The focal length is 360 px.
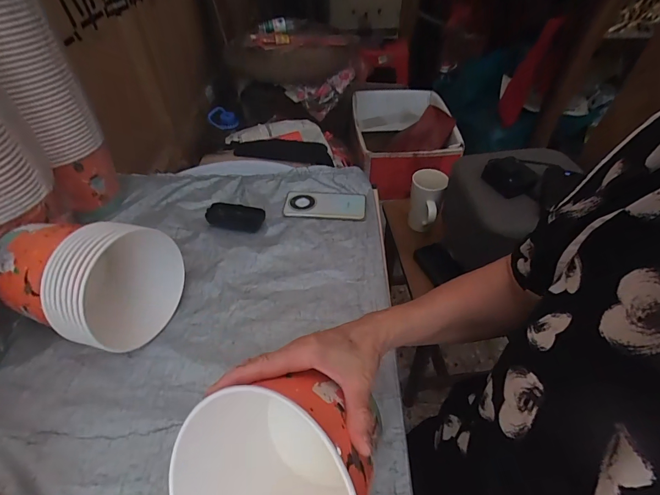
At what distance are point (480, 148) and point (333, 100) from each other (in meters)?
0.917

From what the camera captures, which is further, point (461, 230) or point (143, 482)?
point (461, 230)

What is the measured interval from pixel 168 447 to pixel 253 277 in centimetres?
26.1

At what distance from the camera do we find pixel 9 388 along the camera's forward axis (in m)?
0.456

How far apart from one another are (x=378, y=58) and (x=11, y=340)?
2.162m

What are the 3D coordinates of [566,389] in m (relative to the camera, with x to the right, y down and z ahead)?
(0.157, 0.094, 0.238)

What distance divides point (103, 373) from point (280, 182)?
0.472m

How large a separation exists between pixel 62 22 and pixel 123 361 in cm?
73.1

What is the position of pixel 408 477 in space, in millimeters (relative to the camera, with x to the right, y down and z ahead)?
(85, 250, 390)

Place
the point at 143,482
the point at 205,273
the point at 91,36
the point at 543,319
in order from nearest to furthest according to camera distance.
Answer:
the point at 543,319 < the point at 143,482 < the point at 205,273 < the point at 91,36

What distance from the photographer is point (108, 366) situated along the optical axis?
478mm

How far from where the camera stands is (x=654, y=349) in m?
0.199

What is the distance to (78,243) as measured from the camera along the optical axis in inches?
16.54

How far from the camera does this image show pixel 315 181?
2.572 feet

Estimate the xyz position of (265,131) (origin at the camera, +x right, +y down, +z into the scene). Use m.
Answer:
(-0.217, -0.393, 1.209)

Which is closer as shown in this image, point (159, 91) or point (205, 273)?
point (205, 273)

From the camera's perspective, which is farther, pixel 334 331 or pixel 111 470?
pixel 111 470

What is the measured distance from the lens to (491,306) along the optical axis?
16.07 inches

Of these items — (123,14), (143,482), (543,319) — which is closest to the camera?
(543,319)

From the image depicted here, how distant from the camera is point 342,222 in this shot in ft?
2.280

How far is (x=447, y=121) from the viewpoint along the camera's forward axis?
1486 millimetres

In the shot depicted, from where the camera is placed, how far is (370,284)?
1.903 ft

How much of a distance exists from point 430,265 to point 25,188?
782mm
